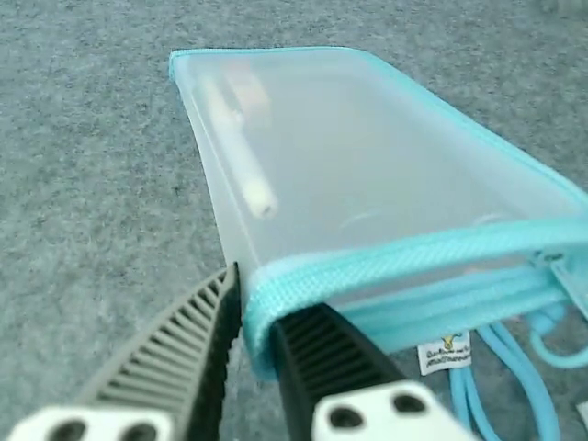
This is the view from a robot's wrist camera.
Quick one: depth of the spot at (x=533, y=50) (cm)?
It's roughly 32.5 centimetres from the lens.
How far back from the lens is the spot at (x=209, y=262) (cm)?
That's 19.4 centimetres.
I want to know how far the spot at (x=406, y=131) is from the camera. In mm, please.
Roughly 215 millimetres.
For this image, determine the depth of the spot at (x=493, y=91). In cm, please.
The camera is 30.1 centimetres from the spot at (x=493, y=91).
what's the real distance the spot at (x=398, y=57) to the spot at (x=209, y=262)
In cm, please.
Straight line: 21.4 centimetres.
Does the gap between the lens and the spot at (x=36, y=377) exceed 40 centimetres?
No.
